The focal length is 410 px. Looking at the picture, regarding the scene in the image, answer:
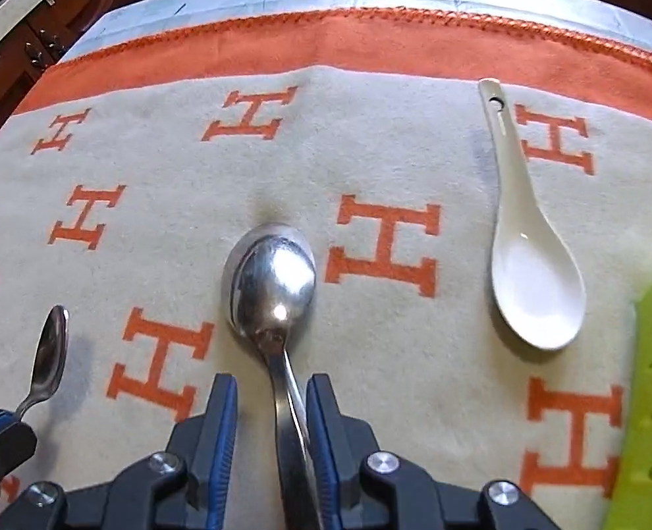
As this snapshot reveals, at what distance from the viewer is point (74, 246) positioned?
197 millimetres

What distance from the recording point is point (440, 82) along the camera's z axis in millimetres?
214

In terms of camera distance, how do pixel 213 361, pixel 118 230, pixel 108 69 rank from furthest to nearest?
pixel 108 69, pixel 118 230, pixel 213 361

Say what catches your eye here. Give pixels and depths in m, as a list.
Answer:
- large metal spoon (272, 289): 0.153 m
- small spoon (50, 351): 0.139 m
- white ceramic spoon (536, 289): 0.147 m

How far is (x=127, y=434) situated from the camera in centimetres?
14.3

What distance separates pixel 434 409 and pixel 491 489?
6.4cm

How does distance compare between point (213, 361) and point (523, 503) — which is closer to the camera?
point (523, 503)

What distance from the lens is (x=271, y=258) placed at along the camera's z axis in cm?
16.1

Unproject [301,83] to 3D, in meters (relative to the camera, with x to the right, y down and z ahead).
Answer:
(-0.012, -0.110, 0.227)

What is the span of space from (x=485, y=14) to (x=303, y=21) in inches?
5.58

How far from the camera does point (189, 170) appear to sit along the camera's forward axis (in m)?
0.21

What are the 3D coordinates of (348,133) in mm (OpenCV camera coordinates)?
(13, -68, 203)

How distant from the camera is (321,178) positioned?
0.626ft

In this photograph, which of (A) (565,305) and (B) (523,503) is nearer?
(B) (523,503)

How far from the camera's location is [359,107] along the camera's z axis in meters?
0.21

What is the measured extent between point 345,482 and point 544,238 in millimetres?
130

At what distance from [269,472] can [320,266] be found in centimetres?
8.5

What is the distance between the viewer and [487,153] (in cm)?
18.5
